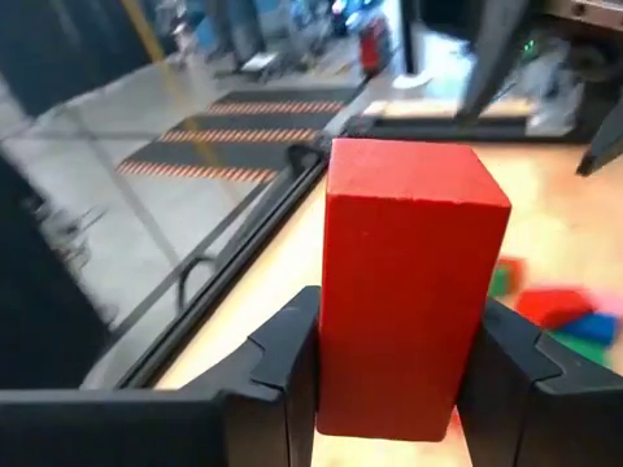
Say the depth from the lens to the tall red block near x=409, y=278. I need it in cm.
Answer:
around 7.2 centimetres
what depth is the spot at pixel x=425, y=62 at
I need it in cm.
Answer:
around 354.0 centimetres
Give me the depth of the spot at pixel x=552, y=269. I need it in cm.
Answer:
around 39.5 centimetres
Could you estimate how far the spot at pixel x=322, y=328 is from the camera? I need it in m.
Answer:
around 0.079 metres
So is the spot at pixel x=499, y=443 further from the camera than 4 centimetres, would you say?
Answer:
yes
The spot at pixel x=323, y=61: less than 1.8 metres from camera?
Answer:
no
